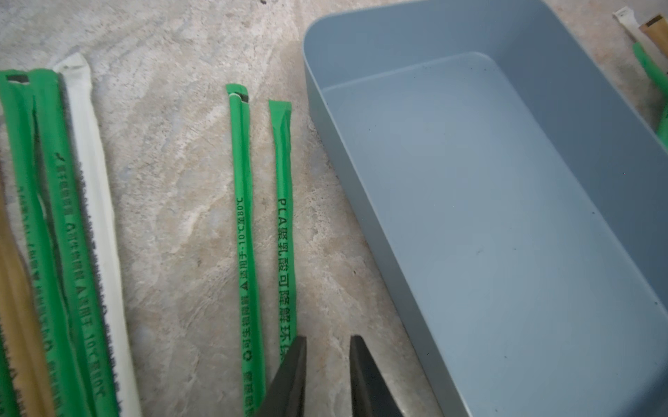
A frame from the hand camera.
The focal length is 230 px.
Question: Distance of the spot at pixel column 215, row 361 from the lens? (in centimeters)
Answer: Approximately 10.8 centimetres

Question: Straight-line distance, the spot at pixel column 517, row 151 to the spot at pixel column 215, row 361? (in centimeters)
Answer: Approximately 22.0 centimetres

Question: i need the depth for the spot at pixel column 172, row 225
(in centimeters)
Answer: Approximately 12.3 centimetres

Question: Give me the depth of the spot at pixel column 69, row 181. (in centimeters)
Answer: Approximately 11.7 centimetres

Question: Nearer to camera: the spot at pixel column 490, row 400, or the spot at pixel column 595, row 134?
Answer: The spot at pixel column 490, row 400

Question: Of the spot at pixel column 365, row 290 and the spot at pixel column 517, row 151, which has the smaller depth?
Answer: The spot at pixel column 365, row 290

